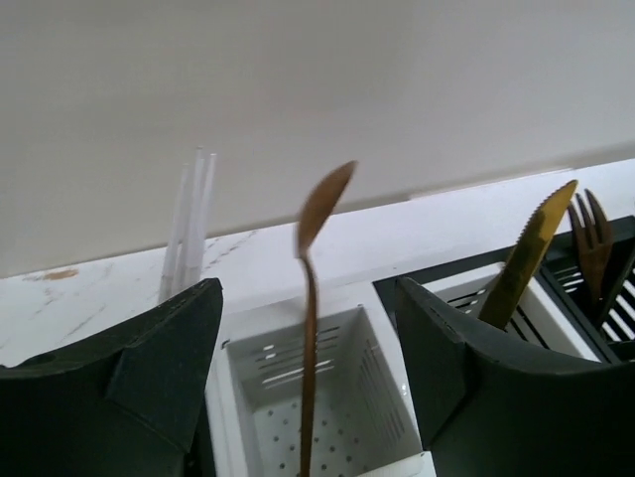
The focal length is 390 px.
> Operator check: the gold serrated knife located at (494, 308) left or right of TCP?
Right.
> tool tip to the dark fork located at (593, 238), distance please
18.5 cm.
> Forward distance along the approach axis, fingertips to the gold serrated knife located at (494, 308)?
3.1 cm.
